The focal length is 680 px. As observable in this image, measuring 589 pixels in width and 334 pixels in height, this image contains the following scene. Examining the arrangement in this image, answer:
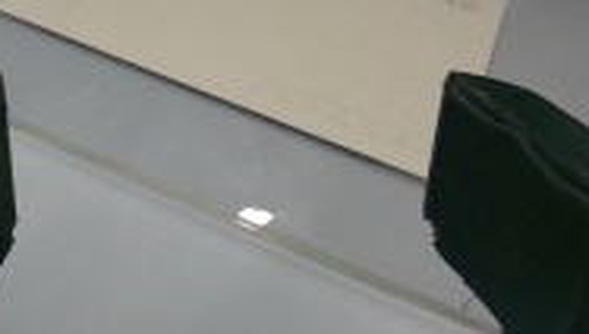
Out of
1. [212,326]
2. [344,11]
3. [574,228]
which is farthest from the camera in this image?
[344,11]

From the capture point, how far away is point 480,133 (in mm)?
95

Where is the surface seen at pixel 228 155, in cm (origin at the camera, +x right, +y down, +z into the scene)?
(-2.1, -0.3, 21.2)

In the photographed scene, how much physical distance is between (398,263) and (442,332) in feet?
0.073

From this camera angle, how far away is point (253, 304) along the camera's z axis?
6.89 inches

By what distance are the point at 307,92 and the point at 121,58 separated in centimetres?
6.6

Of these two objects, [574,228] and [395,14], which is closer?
[574,228]

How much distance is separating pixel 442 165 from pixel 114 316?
0.095 meters

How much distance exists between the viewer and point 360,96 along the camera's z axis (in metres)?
0.246

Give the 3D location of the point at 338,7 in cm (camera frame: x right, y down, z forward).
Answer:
(1.7, -6.6, 28.6)

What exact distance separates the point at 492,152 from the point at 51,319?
113mm

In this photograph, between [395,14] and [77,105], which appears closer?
[77,105]

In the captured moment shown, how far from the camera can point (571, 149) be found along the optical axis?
0.280 feet

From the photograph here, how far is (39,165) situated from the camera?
0.629ft

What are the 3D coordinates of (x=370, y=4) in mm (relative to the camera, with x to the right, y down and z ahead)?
(30, -68, 294)

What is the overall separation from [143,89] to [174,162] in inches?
1.40

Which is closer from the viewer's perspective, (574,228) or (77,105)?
(574,228)

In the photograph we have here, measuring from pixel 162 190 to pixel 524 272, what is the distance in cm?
12.6

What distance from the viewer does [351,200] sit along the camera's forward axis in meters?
0.209

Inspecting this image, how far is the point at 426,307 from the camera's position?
187 mm

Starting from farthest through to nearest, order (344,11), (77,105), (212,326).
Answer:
(344,11)
(77,105)
(212,326)

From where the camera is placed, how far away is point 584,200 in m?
0.078

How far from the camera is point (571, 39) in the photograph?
305 mm
